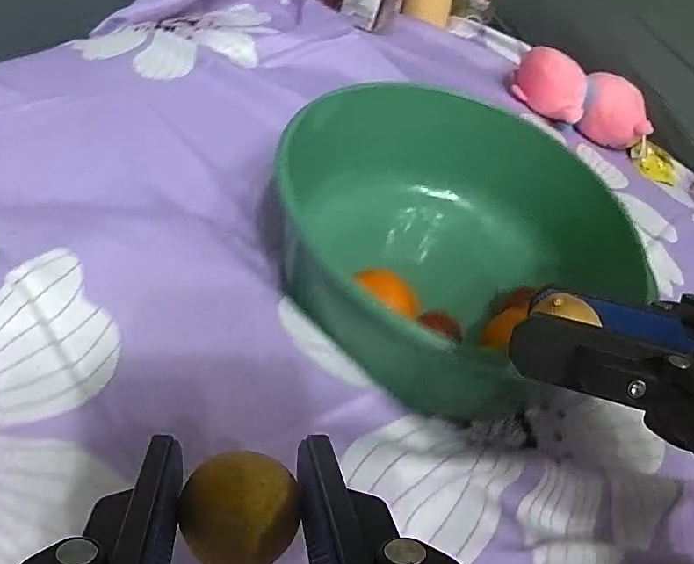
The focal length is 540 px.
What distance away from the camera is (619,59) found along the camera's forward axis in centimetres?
65.5

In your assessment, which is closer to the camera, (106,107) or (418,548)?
(418,548)

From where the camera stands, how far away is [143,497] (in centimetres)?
8.7

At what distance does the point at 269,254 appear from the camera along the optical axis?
29.1cm

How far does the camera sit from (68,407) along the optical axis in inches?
8.19

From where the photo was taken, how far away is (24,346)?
0.680 feet

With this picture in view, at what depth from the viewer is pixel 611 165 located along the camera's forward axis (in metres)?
0.580

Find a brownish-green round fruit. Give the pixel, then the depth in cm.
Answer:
[239,515], 9.7 cm

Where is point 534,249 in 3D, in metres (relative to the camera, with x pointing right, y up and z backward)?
(0.127, 0.023, -0.349)

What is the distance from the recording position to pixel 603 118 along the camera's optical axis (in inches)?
22.65

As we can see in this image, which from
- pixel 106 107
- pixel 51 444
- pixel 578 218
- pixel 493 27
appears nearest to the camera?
pixel 51 444

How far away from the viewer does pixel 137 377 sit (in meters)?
0.221

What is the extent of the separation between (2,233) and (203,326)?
129 millimetres

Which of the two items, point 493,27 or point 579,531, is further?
point 493,27

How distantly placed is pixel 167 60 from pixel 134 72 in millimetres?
36

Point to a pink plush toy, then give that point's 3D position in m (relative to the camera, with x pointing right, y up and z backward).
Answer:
(584, 102), at (0.289, 0.211, -0.576)

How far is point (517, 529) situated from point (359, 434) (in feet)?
0.250

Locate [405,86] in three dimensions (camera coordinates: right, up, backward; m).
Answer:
(0.039, 0.119, -0.318)

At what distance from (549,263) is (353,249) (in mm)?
134
